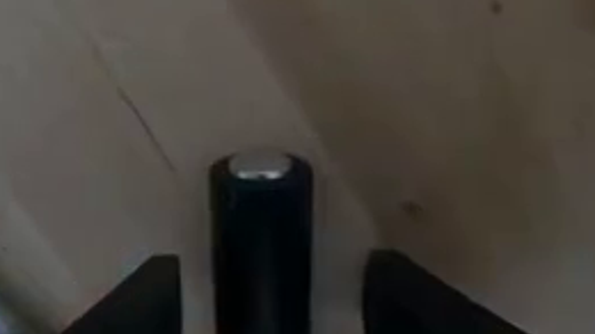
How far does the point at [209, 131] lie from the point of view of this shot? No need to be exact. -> 10 centimeters
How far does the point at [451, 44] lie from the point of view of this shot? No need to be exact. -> 9 centimeters
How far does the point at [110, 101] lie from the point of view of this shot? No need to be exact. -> 10 centimeters
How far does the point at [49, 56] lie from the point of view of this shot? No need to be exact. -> 10 centimeters
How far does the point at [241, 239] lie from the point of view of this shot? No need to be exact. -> 10 centimeters
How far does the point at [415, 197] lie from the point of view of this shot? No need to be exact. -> 10 centimeters
